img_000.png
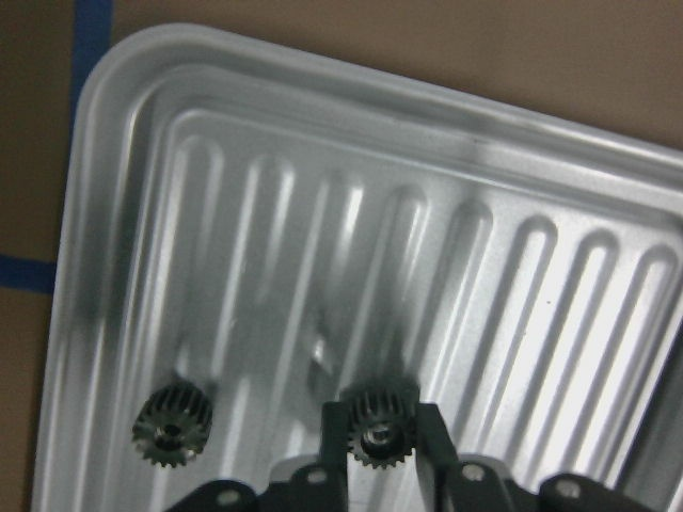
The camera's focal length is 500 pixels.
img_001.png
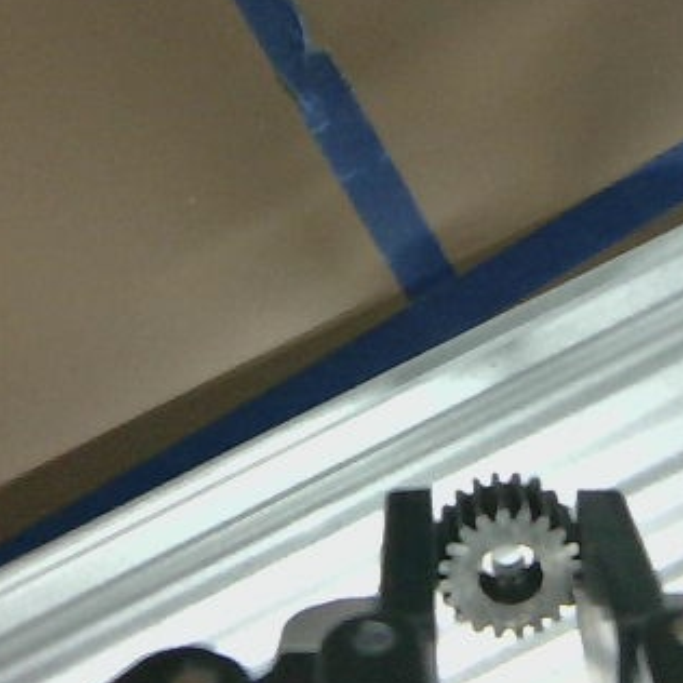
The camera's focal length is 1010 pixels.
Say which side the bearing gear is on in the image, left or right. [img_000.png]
Left
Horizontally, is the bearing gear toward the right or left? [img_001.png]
Right
